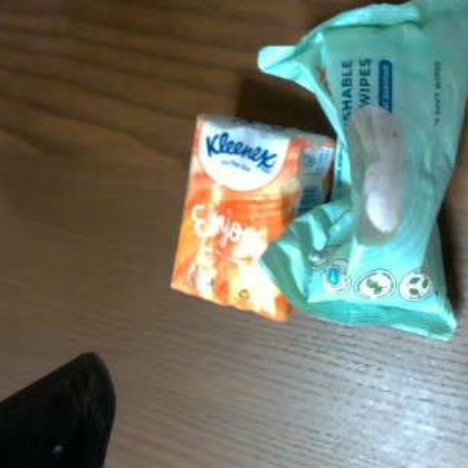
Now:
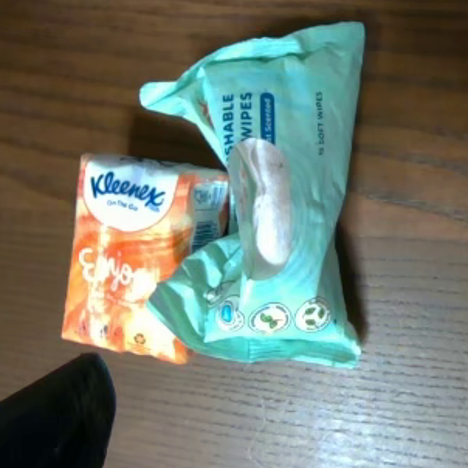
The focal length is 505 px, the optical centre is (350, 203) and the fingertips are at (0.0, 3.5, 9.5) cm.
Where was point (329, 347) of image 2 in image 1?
[426, 318]
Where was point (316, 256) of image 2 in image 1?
[425, 227]
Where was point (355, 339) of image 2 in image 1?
[452, 312]
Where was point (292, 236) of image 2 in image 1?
[402, 205]
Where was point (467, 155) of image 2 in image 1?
out of view
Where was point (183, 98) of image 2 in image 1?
[301, 62]
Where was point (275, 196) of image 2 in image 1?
[388, 164]
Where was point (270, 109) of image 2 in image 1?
[388, 76]
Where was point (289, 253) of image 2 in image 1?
[398, 222]
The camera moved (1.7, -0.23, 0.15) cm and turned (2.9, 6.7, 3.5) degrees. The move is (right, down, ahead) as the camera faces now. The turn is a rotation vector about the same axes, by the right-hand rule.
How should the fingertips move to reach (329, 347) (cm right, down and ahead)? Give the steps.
Match in image 1: (426, 318)
Lens distortion: small
Without the rotation = (426, 318) rotated by (-2.9, -6.7, -3.5) degrees = (375, 341)
Parallax in x = 375 − 329 = 46 px
Pixels from centre = 375 − 350 = 25 px
Depth = (focal length × move right − pixels from centre × move ahead) / parallax = (505 × 1.7 − 25 × 0.15) / 46 = (858.5 − 3.75) / 46 = 854.75 / 46 = 18.6 cm
Right of the camera = (x − centre x) × depth / focal length = (329 − 350) × 18.6 / 505 = -0.8 cm
Down from the camera = (y − centre y) × depth / focal length = (347 − 203) × 18.6 / 505 = 5.3 cm
From the fingertips = (right, down, depth) − fingertips = (-0.8, 5.3, 18.6) − (0.0, 3.5, 9.5) = (-0.8, 1.8, 9.1) cm
Is that point where the fingertips would close? no
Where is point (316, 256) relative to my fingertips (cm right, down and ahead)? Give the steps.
Match in image 1: (425, 227)
Lens distortion: small
Without the rotation = (425, 227) rotated by (-2.9, -6.7, -3.5) degrees = (368, 250)
Parallax in x = 368 − 316 = 52 px
Pixels from centre = 368 − 350 = 18 px
Depth = (focal length × move right − pixels from centre × move ahead) / parallax = (505 × 1.7 − 18 × 0.15) / 52 = (858.5 − 2.7) / 52 = 855.8 / 52 = 16.5 cm
Right of the camera = (x − centre x) × depth / focal length = (316 − 350) × 16.5 / 505 = -1.1 cm
Down from the camera = (y − centre y) × depth / focal length = (256 − 203) × 16.5 / 505 = 1.7 cm
From the fingertips = (right, down, depth) − fingertips = (-1.1, 1.7, 16.5) − (0.0, 3.5, 9.5) = (-1.1, -1.8, 7.0) cm
Is that point where the fingertips would close? no
